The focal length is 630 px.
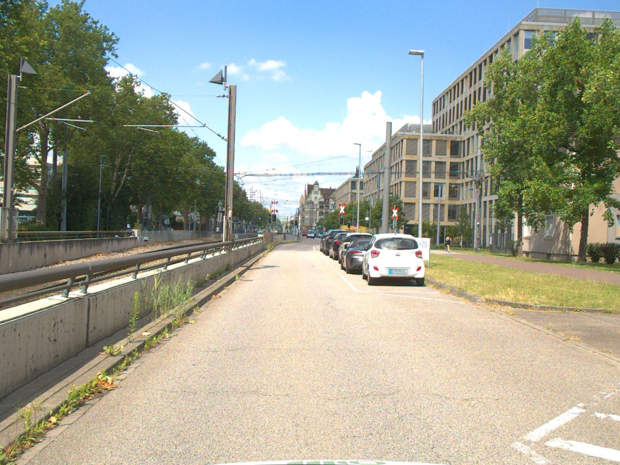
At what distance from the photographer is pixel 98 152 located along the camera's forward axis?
7088 cm

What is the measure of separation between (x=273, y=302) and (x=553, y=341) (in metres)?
6.26

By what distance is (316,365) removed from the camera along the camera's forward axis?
740 cm

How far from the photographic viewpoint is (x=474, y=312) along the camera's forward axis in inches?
495

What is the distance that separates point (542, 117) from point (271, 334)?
3127cm

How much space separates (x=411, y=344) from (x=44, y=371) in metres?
4.85

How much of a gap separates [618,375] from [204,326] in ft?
19.8

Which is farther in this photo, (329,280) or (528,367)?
(329,280)

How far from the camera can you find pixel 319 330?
9.97 meters

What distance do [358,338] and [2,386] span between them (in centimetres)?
521

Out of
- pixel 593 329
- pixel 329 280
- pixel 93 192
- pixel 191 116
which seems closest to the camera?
pixel 593 329

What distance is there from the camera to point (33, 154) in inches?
2006

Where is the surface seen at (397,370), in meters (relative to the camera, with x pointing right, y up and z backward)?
(1.01, -1.52, -7.22)

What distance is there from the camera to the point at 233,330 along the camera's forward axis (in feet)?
32.3

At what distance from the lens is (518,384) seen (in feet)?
21.8

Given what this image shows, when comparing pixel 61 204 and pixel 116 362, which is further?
pixel 61 204

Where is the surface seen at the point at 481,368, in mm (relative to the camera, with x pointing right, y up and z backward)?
(1981, -1503, -7285)

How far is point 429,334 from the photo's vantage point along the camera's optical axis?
9627 mm

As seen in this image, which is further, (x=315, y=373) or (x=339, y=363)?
(x=339, y=363)

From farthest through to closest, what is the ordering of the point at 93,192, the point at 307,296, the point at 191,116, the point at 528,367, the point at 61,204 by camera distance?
the point at 93,192 → the point at 61,204 → the point at 191,116 → the point at 307,296 → the point at 528,367

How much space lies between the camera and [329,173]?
192 ft

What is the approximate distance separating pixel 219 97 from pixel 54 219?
126 ft

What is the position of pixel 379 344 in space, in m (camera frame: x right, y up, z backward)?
(0.97, -1.50, -8.83)
